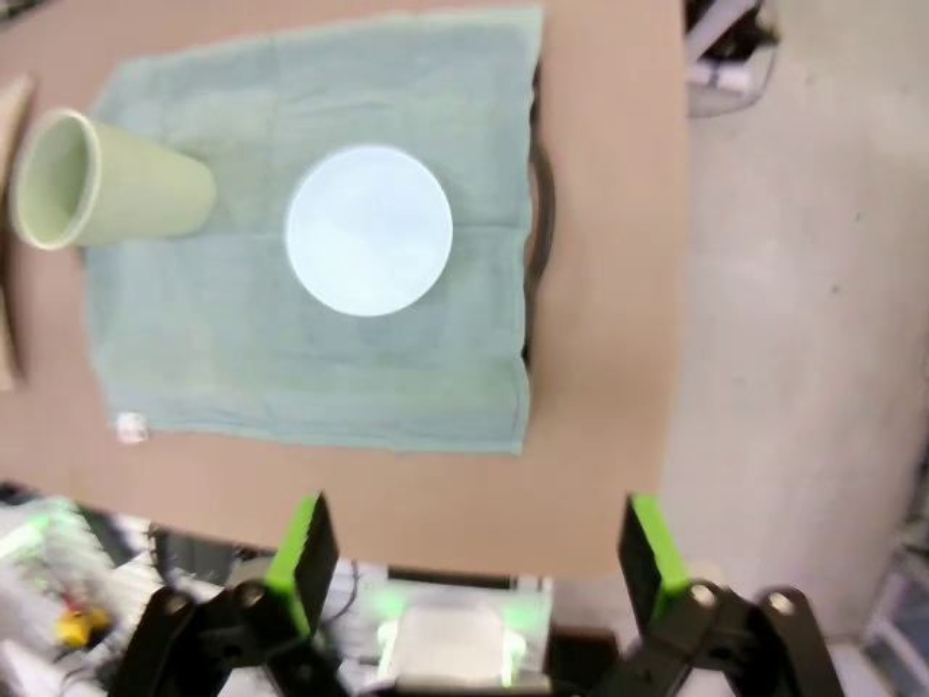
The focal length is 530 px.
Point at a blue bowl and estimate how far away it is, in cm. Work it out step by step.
Pixel: (367, 228)
Endpoints: (308, 291), (429, 169)
Span in pixels = √((429 − 308)² + (291 − 169)²) = 172 px
True span ≈ 11.5 cm
Depth = focal length × true span / span in pixels = 530 × 11.5 / 172 = 35.4 cm
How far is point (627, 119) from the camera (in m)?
0.360
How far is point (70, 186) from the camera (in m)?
0.273
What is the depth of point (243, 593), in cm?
9.0
